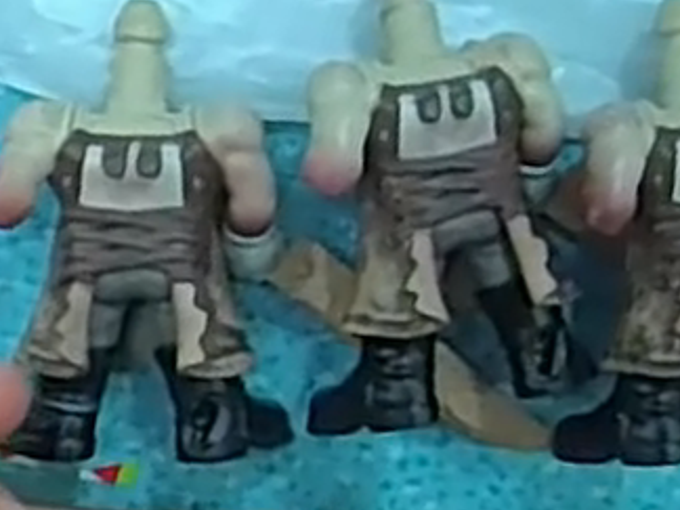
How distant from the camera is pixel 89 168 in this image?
0.633 feet

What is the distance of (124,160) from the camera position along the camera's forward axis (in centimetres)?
19.3

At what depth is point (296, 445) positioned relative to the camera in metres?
0.216

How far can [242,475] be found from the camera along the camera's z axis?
217mm

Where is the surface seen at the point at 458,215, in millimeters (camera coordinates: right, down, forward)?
(15, -5, 189)

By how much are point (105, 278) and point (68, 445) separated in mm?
24

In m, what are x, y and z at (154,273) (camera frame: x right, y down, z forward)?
(-0.024, 0.002, 0.194)

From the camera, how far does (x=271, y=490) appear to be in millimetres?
217

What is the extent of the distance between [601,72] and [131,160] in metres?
0.066

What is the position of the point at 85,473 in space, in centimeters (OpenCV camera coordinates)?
(-3.7, 3.1, 21.6)

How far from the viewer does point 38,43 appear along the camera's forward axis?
204mm

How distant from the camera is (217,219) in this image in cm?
19.9

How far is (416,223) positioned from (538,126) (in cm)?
2.2

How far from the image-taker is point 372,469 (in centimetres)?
21.6

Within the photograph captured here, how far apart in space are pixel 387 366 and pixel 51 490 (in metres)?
0.056

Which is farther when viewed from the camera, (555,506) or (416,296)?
(555,506)

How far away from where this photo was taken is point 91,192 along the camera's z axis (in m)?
0.194

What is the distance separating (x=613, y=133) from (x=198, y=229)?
2.16 inches
